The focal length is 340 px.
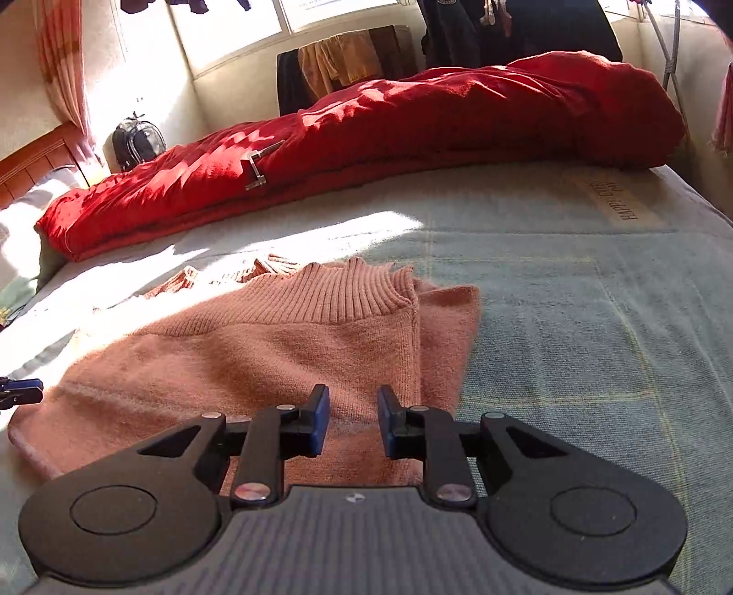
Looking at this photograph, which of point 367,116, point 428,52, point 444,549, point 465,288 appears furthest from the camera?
point 428,52

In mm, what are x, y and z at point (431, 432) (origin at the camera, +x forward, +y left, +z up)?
(86, -21, -31)

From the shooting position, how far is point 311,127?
1.618 feet

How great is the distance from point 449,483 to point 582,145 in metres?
0.539

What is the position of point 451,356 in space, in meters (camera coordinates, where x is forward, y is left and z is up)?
(0.197, -0.058, -0.025)

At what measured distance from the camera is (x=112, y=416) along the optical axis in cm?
21.8

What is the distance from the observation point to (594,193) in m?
0.334

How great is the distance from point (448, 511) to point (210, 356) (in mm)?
223

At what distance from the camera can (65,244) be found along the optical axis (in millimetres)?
811

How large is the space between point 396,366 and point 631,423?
14.7 centimetres

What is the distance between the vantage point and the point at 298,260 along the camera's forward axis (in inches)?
14.27

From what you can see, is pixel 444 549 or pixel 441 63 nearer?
pixel 444 549

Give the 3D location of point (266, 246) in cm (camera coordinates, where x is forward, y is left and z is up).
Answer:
(42.1, 11.2, 8.8)

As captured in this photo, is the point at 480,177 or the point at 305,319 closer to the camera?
the point at 305,319

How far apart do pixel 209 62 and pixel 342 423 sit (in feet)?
8.775

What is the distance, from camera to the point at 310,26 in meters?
1.550

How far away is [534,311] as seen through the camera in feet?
0.736

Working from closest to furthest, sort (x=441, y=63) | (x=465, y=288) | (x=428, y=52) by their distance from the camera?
(x=465, y=288) < (x=441, y=63) < (x=428, y=52)

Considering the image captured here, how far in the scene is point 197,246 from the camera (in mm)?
512

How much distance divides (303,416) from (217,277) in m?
0.321

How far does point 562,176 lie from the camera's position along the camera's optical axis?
381 millimetres

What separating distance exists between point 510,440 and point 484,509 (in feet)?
0.082
